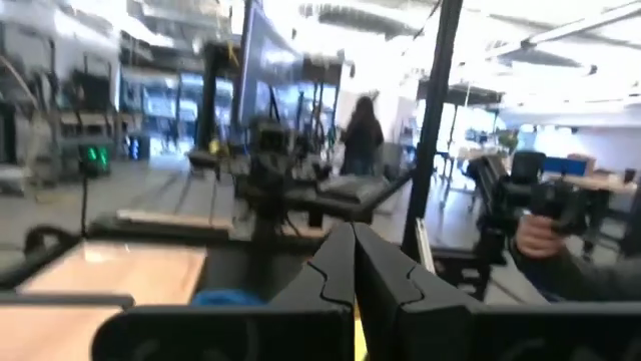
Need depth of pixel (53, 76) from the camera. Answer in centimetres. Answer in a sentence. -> In this image, the depth of pixel (53, 76) is roughly 360.9cm.
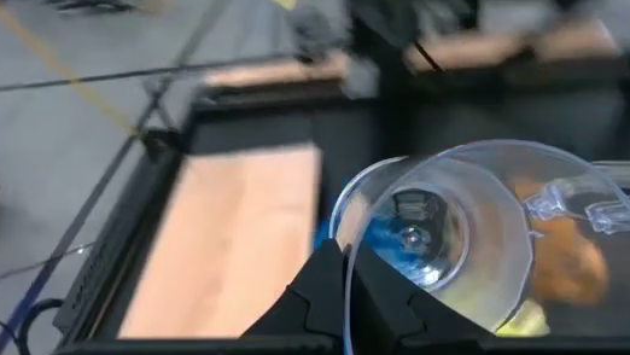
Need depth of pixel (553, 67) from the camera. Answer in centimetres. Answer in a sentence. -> In this image, the depth of pixel (553, 67) is roughly 61.3cm.
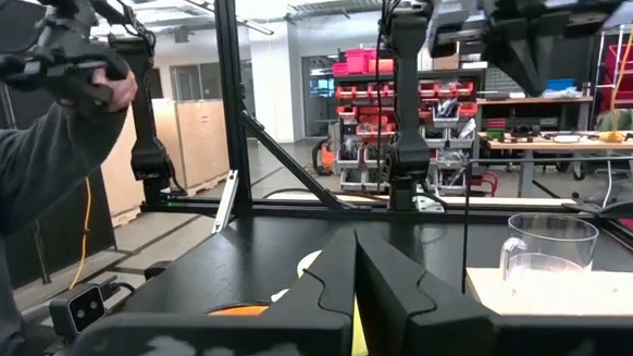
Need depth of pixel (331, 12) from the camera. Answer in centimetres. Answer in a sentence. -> In this image, the depth of pixel (331, 12) is roughly 473.8cm.
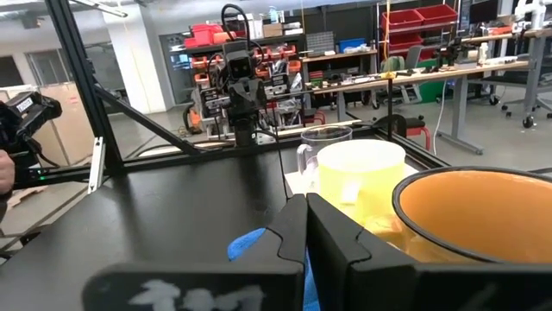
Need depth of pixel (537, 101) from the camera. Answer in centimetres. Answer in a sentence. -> In this image, the depth of pixel (537, 101) is roughly 306.2cm.
